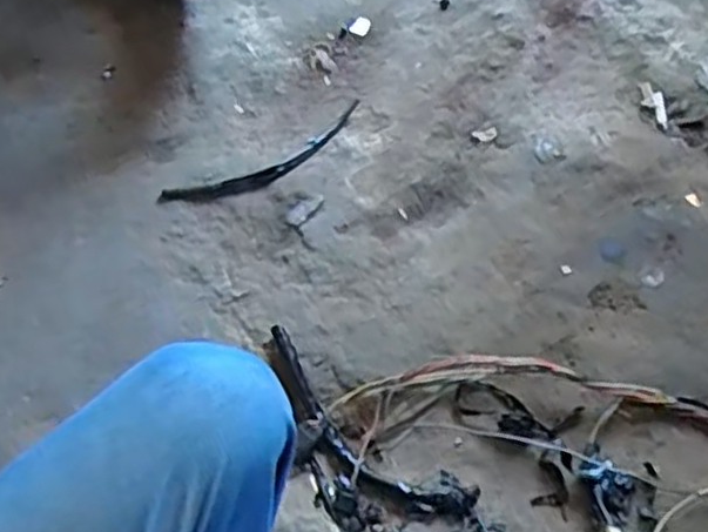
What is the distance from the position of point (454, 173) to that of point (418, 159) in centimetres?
4.8

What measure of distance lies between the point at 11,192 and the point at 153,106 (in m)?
0.21

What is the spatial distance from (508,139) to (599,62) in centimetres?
20.2

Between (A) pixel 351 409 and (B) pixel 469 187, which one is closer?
(A) pixel 351 409

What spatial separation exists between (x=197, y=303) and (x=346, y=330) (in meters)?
0.16

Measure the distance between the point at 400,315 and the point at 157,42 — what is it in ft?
1.65

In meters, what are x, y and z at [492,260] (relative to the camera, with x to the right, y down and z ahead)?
(0.158, -0.007, 0.960)

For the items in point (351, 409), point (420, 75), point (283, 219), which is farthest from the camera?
point (420, 75)

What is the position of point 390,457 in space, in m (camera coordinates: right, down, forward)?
(0.036, 0.192, 0.841)

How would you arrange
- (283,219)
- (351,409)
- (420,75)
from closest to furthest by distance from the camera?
(351,409)
(283,219)
(420,75)

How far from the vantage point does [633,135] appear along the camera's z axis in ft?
3.52

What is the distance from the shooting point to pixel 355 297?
3.029 feet

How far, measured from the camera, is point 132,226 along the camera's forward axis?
95.2cm

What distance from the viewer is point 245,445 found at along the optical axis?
1.475ft

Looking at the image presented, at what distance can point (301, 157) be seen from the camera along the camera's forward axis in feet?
3.40

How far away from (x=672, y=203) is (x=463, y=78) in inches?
12.32

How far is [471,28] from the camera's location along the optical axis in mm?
1163

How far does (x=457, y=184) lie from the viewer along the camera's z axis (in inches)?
40.35

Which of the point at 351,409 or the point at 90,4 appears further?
the point at 90,4

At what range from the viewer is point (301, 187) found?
100.7 cm

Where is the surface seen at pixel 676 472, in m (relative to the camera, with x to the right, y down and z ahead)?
(0.320, 0.205, 0.833)

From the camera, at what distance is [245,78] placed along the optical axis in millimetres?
1107

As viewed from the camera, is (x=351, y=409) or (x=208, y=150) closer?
(x=351, y=409)
